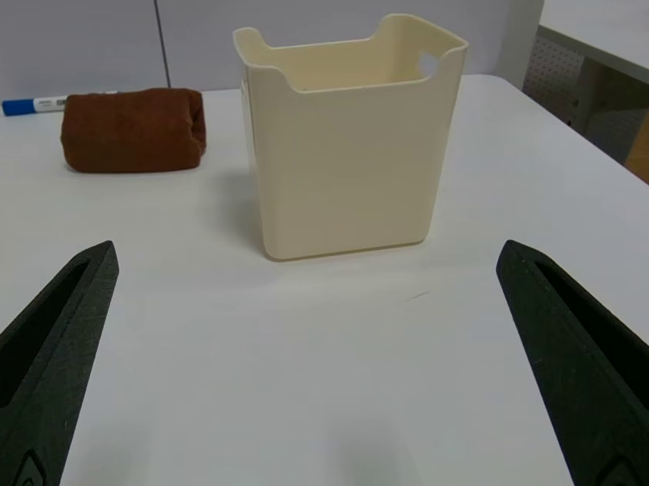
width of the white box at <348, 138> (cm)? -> 11.3cm
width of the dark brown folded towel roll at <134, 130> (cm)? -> 7.0cm
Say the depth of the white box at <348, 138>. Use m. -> 0.270m
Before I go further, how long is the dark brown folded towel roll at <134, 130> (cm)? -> 12.6cm
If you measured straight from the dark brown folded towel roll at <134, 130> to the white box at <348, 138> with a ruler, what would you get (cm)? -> 21.9cm
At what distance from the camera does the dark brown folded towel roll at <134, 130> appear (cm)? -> 41.8cm
